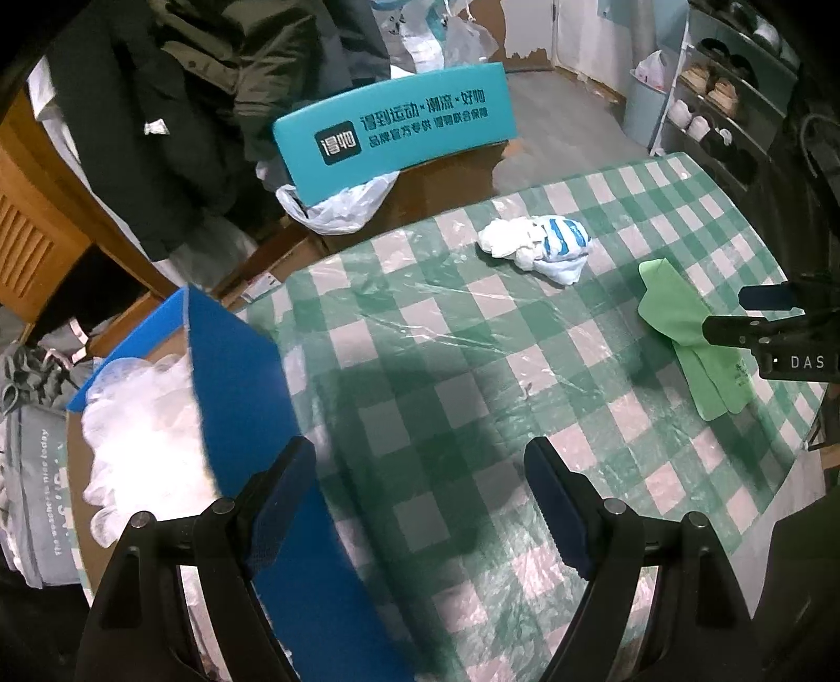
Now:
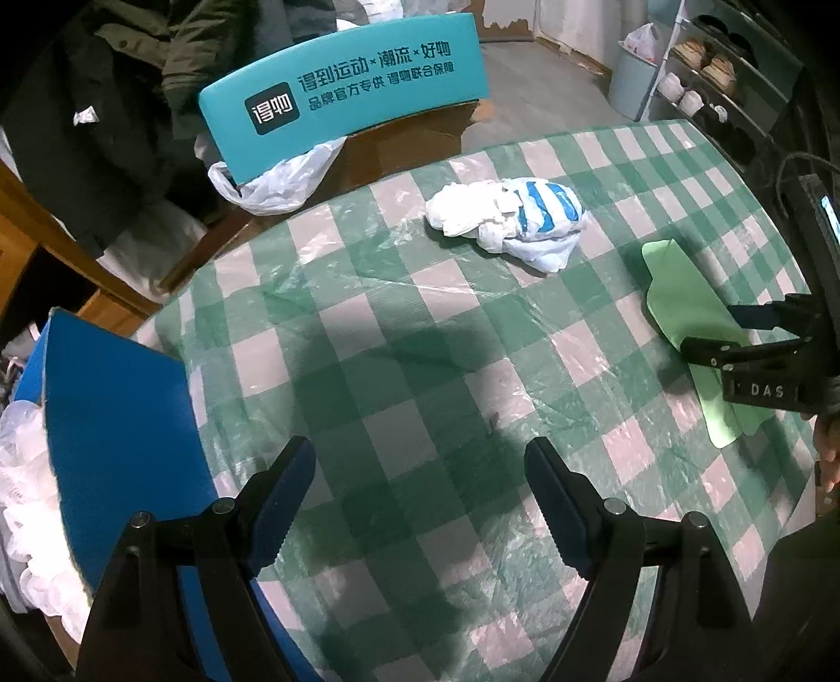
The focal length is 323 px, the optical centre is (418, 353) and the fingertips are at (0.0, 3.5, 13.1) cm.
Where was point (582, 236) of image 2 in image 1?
[590, 257]
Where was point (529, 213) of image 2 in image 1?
[551, 242]
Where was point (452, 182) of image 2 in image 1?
[496, 218]
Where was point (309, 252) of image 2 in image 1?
[390, 264]
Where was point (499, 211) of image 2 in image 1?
[531, 240]
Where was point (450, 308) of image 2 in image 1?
[496, 309]
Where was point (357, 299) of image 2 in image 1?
[428, 301]
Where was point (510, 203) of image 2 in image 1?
[538, 234]
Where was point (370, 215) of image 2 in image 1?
[436, 240]
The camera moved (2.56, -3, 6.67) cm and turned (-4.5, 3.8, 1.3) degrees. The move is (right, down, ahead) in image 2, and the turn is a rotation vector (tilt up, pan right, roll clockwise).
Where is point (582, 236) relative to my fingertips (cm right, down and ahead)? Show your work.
In image 1: (590, 257)
Lens distortion: too large to triangulate
Depth ≈ 19.9 cm
Right of the camera ≈ 11.8 cm
Down from the camera ≈ -8.4 cm
From the fingertips = (right, down, depth) - fingertips = (11.8, -8.4, 19.9) - (0.0, 3.5, 13.1) = (11.8, -11.9, 6.8) cm
Between the fingers? no
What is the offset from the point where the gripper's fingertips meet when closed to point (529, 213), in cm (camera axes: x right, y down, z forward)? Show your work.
In image 1: (551, 242)
Lens distortion: too large to triangulate
Depth ≈ 15.3 cm
Right of the camera ≈ 5.9 cm
Down from the camera ≈ -7.5 cm
From the fingertips = (right, down, depth) - fingertips = (5.9, -7.5, 15.3) - (0.0, 3.5, 13.1) = (5.9, -11.0, 2.2) cm
Between the fingers? no
